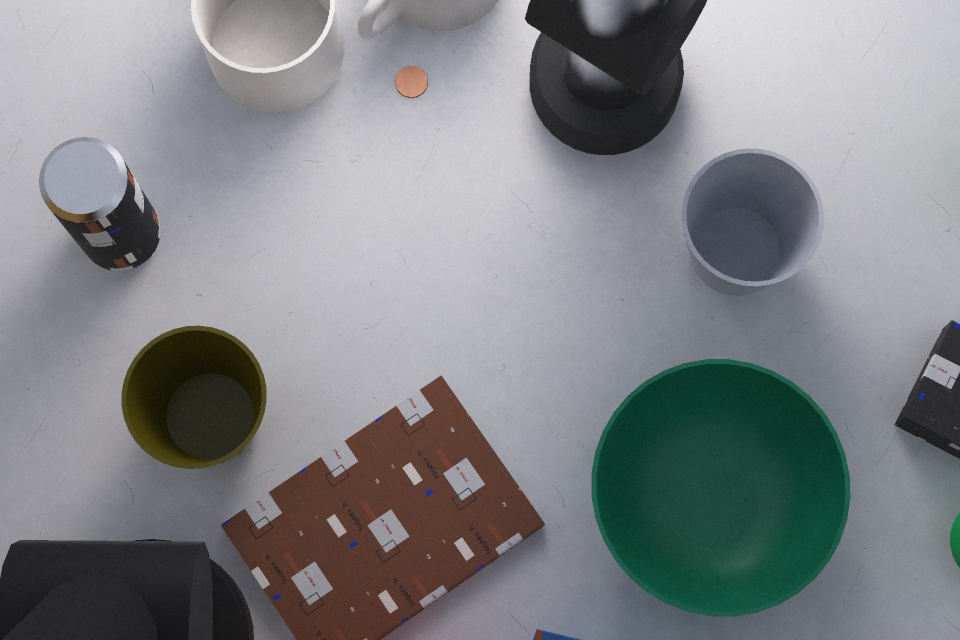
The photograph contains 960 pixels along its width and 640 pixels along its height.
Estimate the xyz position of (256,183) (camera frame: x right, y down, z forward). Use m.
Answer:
(-0.148, -0.091, 1.349)

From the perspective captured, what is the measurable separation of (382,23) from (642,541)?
0.380 meters

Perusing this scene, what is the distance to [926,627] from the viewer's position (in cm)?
128.6

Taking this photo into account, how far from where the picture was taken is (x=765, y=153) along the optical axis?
4.143 feet

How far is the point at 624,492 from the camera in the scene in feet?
4.225

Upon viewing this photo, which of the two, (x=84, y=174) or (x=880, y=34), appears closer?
(x=84, y=174)

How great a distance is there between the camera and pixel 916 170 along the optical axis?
4.425 feet

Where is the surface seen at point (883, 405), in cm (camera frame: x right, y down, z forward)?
(26.1, 5.5, 131.6)

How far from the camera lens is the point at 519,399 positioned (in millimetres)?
1318

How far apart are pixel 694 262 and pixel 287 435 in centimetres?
28.4

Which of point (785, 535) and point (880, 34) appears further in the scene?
point (880, 34)

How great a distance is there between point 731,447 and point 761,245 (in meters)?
0.136

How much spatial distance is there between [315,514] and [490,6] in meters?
0.360

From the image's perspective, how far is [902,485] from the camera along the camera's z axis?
1.305 m

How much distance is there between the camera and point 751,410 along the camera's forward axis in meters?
1.293

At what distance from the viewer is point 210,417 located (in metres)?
1.312
